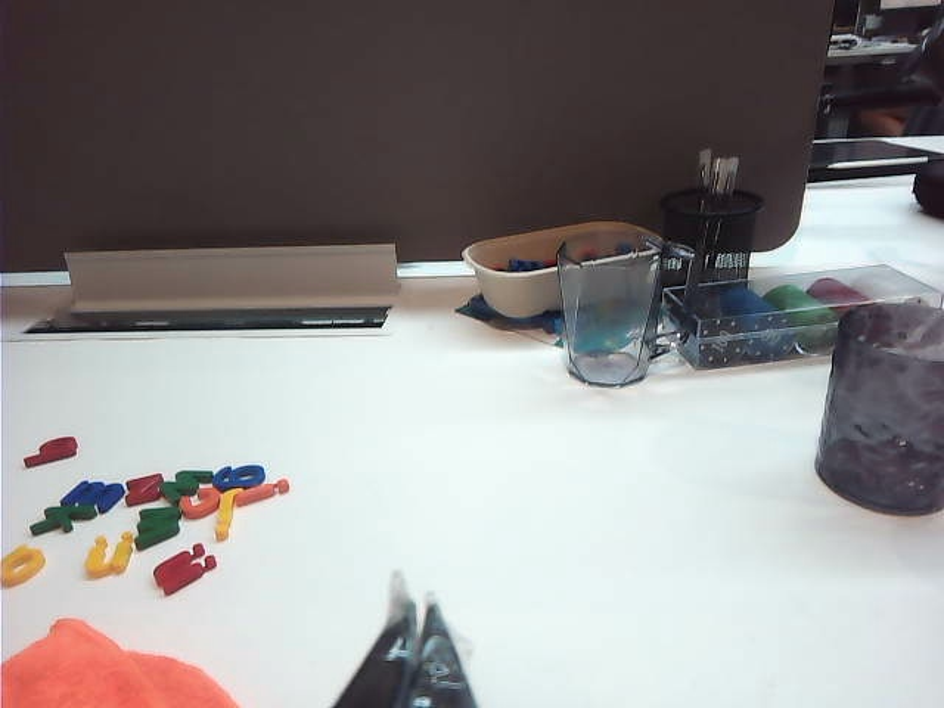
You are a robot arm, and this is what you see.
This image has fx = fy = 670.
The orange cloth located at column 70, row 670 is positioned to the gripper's left.
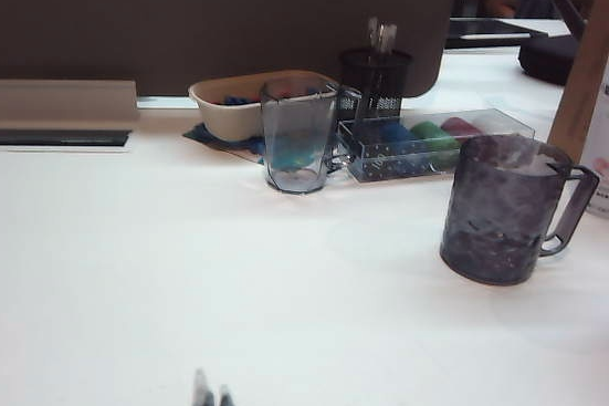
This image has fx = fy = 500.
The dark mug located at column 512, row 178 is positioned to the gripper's right.
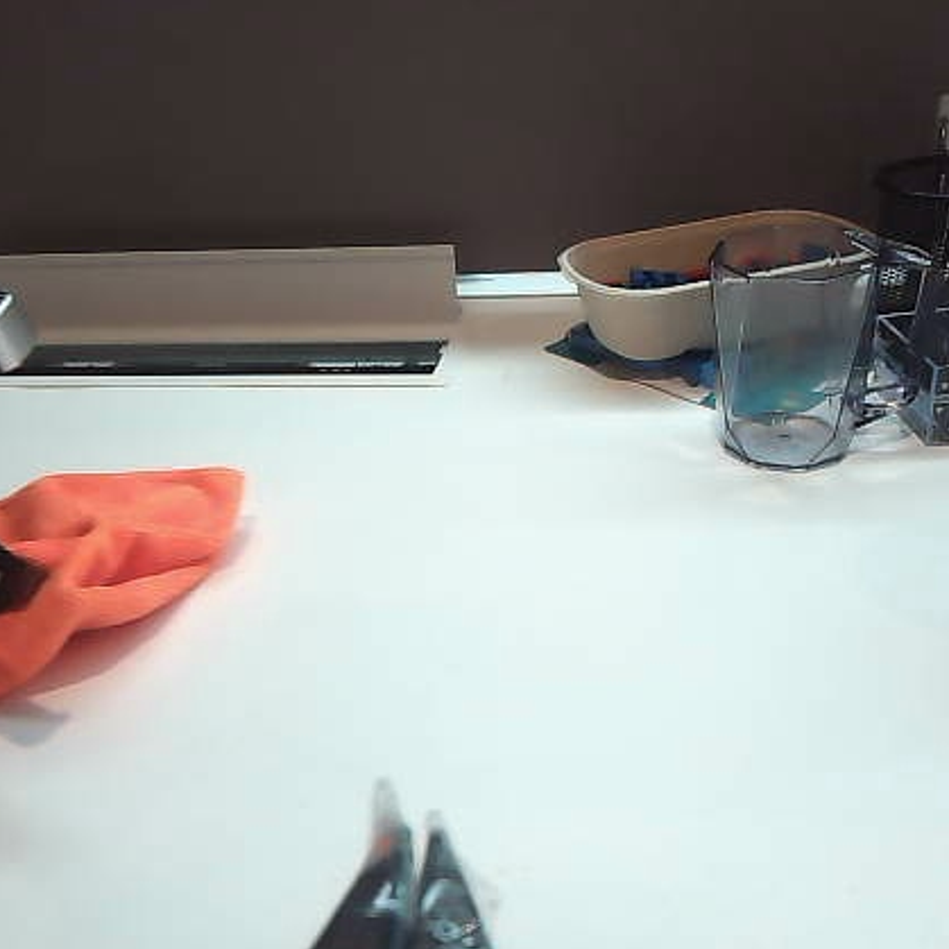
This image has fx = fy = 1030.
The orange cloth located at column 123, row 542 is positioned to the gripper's left.
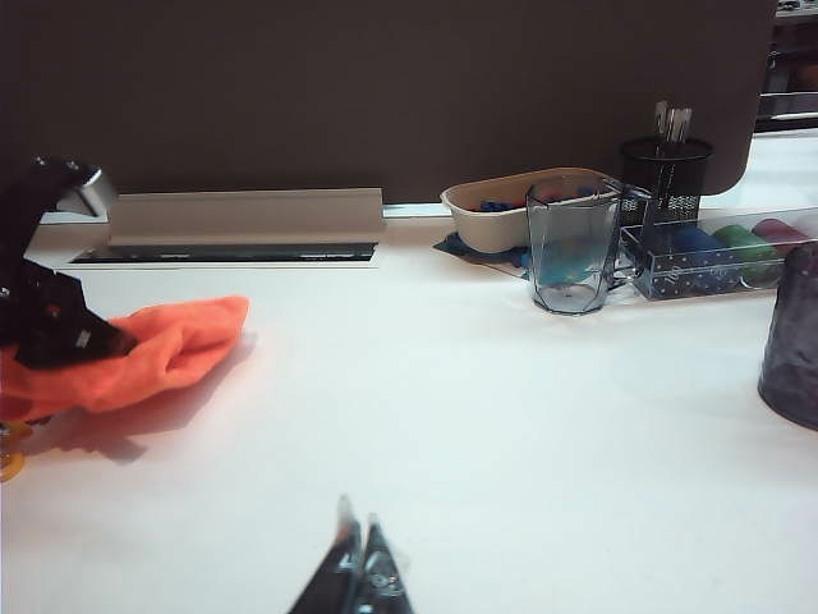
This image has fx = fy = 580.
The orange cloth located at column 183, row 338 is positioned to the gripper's left.
